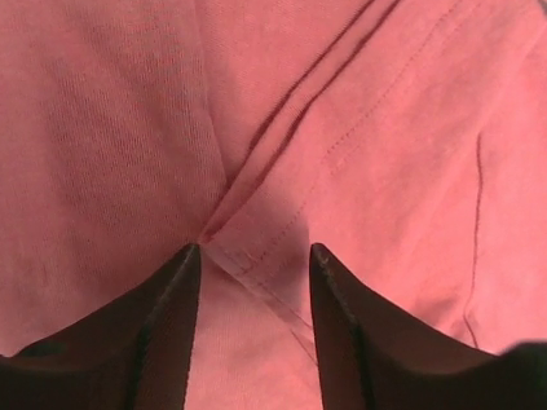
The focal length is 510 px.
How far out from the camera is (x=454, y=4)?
0.496 ft

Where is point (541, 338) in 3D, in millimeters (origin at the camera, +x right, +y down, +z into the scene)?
(129, 64, 250)

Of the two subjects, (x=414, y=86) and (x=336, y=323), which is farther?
(x=414, y=86)

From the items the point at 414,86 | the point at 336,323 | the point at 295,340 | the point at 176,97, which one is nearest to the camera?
the point at 336,323

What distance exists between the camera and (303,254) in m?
0.163

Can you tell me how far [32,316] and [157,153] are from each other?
0.057m

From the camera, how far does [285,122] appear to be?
14.4 cm

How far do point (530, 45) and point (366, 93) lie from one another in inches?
2.58

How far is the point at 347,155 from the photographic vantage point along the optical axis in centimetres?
16.0

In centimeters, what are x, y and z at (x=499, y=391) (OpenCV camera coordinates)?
(1.7, 1.4, 3.8)

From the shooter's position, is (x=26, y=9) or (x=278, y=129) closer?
(x=26, y=9)

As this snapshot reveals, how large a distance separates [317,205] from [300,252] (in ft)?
0.053

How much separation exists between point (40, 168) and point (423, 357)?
9.8 centimetres

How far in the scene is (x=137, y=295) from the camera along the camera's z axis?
0.333ft

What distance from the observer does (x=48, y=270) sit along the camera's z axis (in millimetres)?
134

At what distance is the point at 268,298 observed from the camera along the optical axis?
0.528 feet

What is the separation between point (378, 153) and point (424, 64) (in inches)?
1.21

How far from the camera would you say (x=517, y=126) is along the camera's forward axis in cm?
18.9

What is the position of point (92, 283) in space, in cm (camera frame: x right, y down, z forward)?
(-5.1, 2.2, 14.2)

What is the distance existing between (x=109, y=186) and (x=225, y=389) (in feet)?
0.294

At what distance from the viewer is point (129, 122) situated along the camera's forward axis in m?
0.125

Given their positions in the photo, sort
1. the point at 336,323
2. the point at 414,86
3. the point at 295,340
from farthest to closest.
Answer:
the point at 295,340 > the point at 414,86 > the point at 336,323

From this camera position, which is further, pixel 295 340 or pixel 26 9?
pixel 295 340
